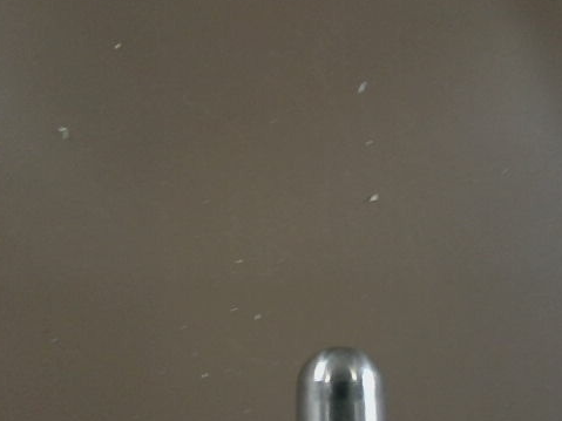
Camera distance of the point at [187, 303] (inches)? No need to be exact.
It's about 11 inches away.
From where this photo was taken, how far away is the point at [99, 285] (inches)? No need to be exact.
11 inches from the camera.
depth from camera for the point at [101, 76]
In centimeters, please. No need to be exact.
About 32 centimeters from the camera.
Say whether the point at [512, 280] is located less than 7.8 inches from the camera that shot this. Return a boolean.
False
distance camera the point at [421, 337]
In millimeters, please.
Maybe 282 millimeters.
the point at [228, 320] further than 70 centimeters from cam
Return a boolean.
False
